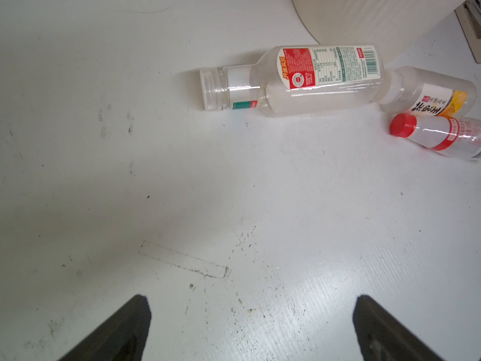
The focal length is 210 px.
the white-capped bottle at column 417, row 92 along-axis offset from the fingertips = 23.6 cm
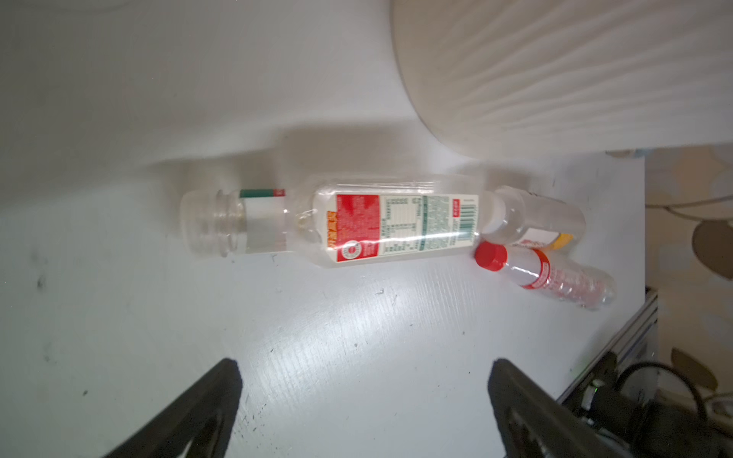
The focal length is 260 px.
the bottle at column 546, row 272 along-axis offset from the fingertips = 17.6 cm
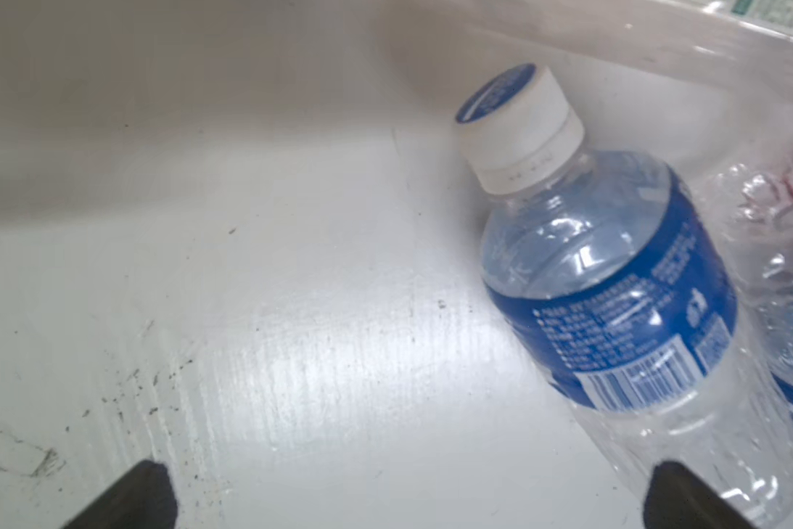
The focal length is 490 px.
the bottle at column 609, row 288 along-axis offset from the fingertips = 3.7 cm
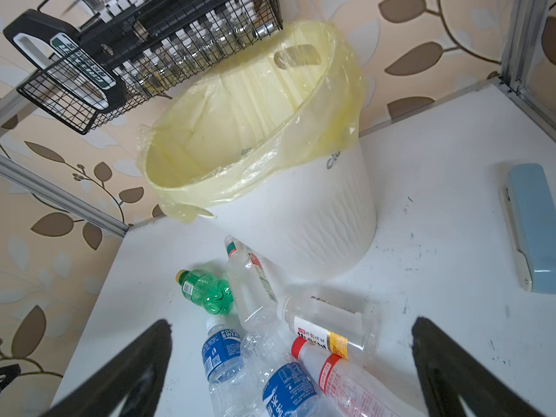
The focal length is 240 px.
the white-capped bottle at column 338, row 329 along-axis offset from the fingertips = 15.0 cm
